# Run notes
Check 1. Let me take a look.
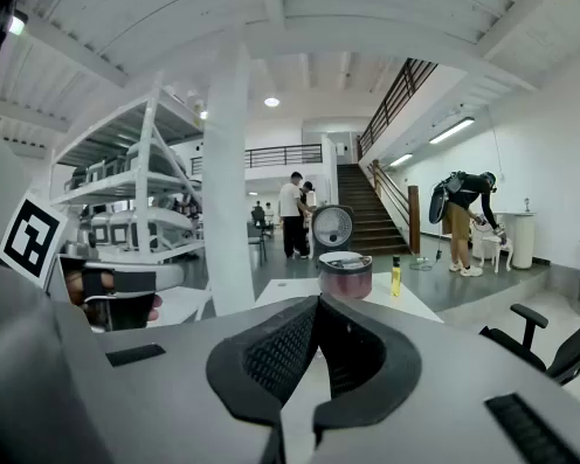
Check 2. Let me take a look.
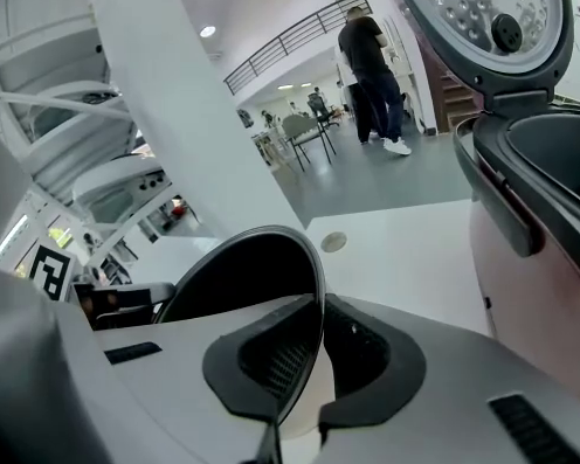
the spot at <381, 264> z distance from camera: 0.3 m.
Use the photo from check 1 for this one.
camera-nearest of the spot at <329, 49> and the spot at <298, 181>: The spot at <329, 49>.
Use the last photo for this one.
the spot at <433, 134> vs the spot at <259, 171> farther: The spot at <433, 134>.
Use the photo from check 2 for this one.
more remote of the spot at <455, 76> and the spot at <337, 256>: The spot at <337, 256>.
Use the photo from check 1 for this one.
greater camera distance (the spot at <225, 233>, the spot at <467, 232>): The spot at <467, 232>.
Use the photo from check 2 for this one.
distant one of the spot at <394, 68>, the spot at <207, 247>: The spot at <394, 68>.
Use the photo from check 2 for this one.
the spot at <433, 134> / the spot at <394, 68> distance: 0.9 m.
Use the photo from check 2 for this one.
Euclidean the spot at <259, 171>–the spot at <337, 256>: 0.4 m.
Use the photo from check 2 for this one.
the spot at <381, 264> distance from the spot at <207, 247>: 1.1 m.
